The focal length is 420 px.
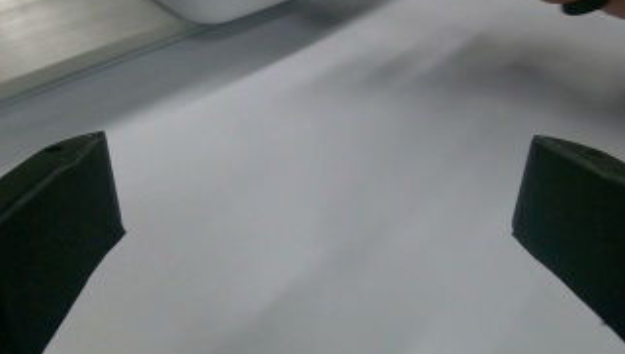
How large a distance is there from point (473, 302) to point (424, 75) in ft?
0.480

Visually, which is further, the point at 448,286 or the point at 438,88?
the point at 438,88

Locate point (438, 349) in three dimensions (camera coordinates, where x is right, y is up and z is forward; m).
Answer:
(0.044, -0.060, 0.154)

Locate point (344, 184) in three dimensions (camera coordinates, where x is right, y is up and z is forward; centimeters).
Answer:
(1.5, -0.3, 19.8)

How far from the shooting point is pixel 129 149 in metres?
0.195

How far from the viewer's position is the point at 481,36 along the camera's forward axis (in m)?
0.303

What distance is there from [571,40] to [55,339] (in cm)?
36.0

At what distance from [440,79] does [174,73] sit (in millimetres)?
159

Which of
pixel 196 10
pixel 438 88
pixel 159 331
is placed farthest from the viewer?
pixel 438 88

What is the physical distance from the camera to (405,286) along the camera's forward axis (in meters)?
0.168

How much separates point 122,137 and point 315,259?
11.0cm

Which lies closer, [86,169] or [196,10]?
[86,169]

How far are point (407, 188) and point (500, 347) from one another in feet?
0.244

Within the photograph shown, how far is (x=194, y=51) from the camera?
251 millimetres

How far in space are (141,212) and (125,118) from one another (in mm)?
61

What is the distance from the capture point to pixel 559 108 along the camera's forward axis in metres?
0.258

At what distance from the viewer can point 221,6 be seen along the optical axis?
0.231 m

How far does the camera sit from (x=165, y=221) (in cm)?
17.2

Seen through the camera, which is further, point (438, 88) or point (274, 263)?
point (438, 88)

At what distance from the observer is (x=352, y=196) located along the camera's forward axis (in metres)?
0.194

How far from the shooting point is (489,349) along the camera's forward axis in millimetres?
156

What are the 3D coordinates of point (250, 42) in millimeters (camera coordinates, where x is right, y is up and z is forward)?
(-39, 86, 264)

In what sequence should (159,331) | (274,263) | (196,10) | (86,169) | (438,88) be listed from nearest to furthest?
(86,169) → (159,331) → (274,263) → (196,10) → (438,88)
